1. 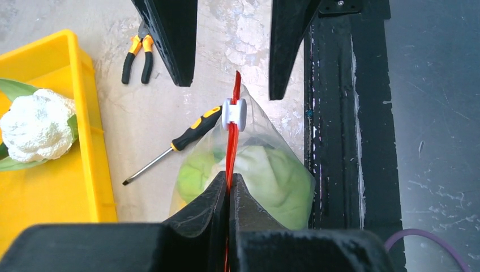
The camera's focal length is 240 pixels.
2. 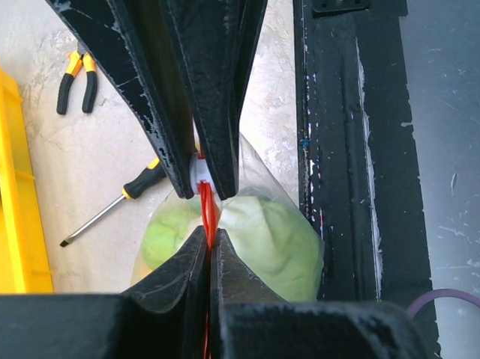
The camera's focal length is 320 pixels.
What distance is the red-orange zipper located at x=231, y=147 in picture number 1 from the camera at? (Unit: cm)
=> 11.6
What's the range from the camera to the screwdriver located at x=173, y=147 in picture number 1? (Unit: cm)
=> 37.5
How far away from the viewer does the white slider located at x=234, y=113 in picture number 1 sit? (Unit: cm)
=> 11.5
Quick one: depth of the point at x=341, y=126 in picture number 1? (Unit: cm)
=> 35.7
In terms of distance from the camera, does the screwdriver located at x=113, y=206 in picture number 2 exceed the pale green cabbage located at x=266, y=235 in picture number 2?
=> Yes
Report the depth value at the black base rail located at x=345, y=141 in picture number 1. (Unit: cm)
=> 34.9
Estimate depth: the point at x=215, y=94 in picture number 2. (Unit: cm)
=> 8.6
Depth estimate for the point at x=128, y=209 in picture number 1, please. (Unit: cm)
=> 37.3
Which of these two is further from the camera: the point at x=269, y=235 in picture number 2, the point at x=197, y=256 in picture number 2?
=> point at x=269, y=235 in picture number 2
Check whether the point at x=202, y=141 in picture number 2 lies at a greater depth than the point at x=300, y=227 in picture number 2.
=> No
